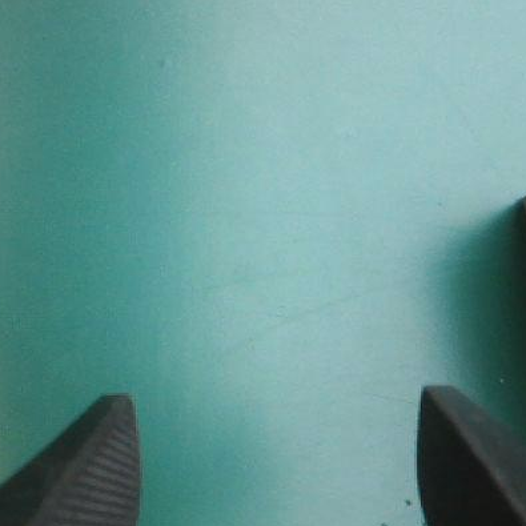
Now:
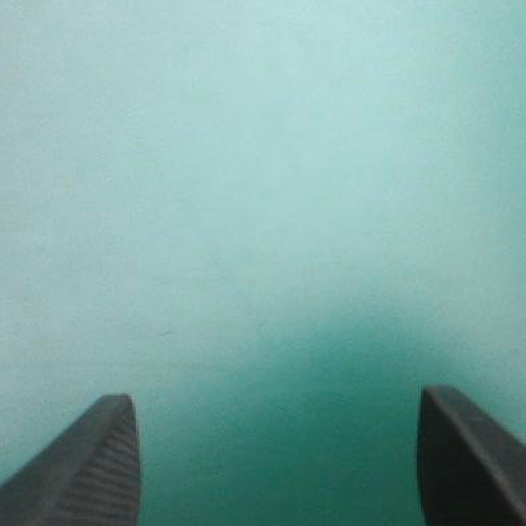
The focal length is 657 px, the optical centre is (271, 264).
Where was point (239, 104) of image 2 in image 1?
[514, 9]
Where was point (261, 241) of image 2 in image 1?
out of view
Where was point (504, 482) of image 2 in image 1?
on the gripper
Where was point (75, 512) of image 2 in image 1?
on the gripper
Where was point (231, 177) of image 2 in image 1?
[501, 75]
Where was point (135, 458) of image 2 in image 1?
on the gripper
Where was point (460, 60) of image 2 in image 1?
out of view
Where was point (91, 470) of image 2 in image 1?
on the gripper
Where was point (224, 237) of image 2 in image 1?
[491, 126]
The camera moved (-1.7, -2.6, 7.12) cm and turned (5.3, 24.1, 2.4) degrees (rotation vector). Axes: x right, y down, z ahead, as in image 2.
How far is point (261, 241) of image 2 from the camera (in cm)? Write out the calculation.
In image 1: out of view, so can't triangulate
Depth ≈ 26.9 cm
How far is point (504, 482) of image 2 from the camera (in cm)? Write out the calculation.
In image 1: it moves with the camera, so can't triangulate
Depth ≈ 8.3 cm
